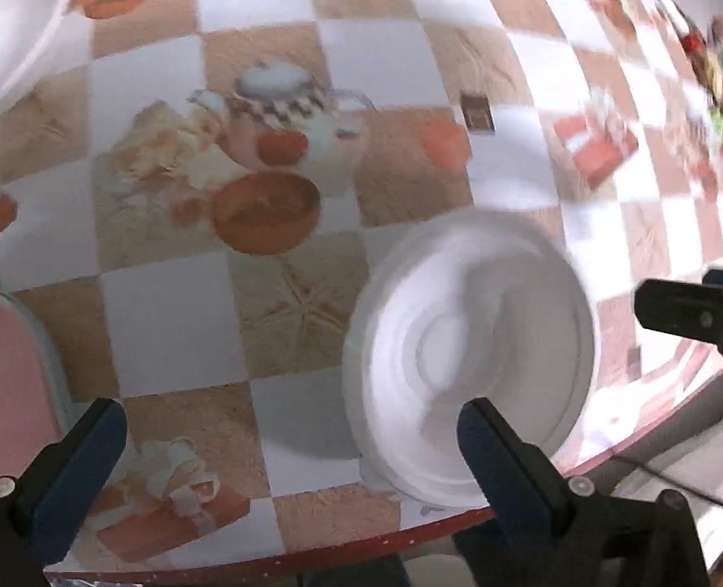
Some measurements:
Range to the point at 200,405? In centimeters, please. 18.2 cm or so.
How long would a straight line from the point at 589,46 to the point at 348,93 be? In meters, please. 0.233 m
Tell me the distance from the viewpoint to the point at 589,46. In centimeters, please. It's 24.7 cm away.
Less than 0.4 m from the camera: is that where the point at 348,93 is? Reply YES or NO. YES
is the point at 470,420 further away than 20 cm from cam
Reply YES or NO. NO
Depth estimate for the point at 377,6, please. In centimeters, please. It's about 20.3 cm away.
